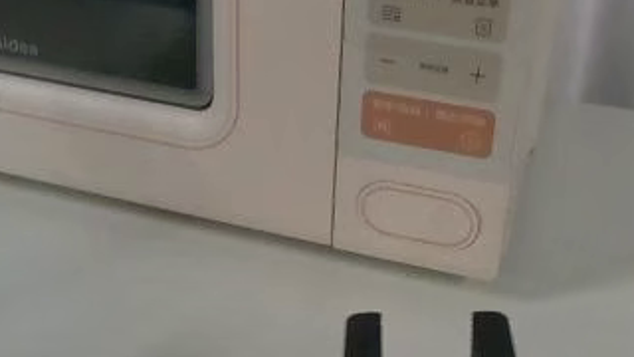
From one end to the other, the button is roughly 5.8 cm.
